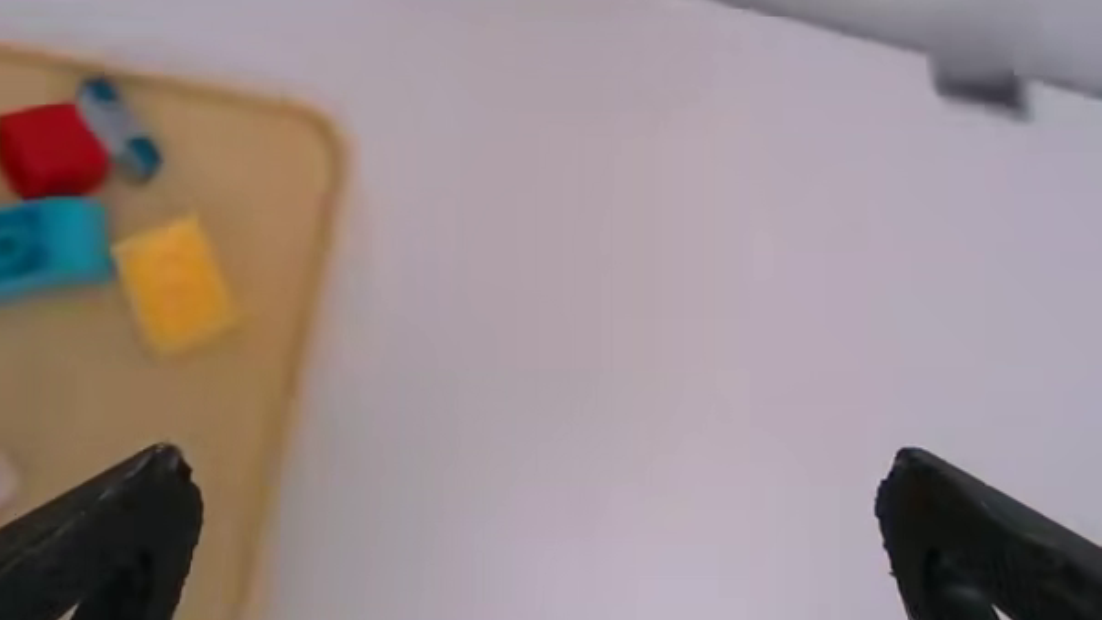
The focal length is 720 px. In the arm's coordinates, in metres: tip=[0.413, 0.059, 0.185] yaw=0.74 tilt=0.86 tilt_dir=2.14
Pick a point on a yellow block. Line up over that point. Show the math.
Yellow block: at (176, 283)
Where the gripper would land: (433, 510)
Error right in the picture ≈ -0.105 m
Error up in the picture ≈ 0.082 m
Picture right, in the arm's axes = (cos(yaw), sin(yaw)) = (cos(0.74), sin(0.74)) = (0.738, 0.674)
Picture up, in the arm's axes = (-sin(yaw), cos(yaw)) = (-0.674, 0.738)
Move = error right × picture right + error up × picture up = -0.105 × (0.738, 0.674) + 0.082 × (-0.674, 0.738) = (-0.133, -0.010) m
Target = tip + move = (0.413, 0.059) + (-0.133, -0.010) = (0.280, 0.049) m
Length of the move = √((-0.133)² + (-0.010)²) = 0.133 m
Already lined up (within 0.02 m)? 0.133 ≥ 0.02, so no
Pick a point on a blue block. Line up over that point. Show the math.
Blue block: at (19, 250)
Where the gripper would land: (433, 510)
Error right in the picture ≈ -0.164 m
Error up in the picture ≈ 0.093 m
Picture right, in the arm's axes = (cos(yaw), sin(yaw)) = (cos(0.74), sin(0.74)) = (0.738, 0.674)
Picture up, in the arm's axes = (-sin(yaw), cos(yaw)) = (-0.674, 0.738)
Move = error right × picture right + error up × picture up = -0.164 × (0.738, 0.674) + 0.093 × (-0.674, 0.738) = (-0.184, -0.042) m
Target = tip + move = (0.413, 0.059) + (-0.184, -0.042) = (0.229, 0.017) m
Length of the move = √((-0.184)² + (-0.042)²) = 0.189 m
Already lined up (within 0.02 m)? 0.189 ≥ 0.02, so no
